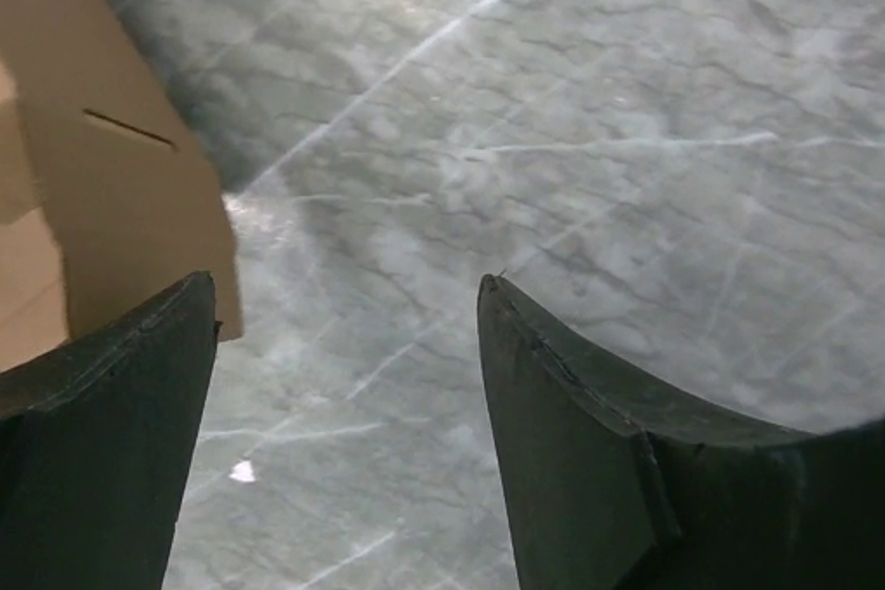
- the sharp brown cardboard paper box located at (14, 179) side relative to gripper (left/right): Left
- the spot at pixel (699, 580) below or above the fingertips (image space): Below
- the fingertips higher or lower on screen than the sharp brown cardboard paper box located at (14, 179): Lower
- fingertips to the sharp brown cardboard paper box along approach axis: 12 millimetres
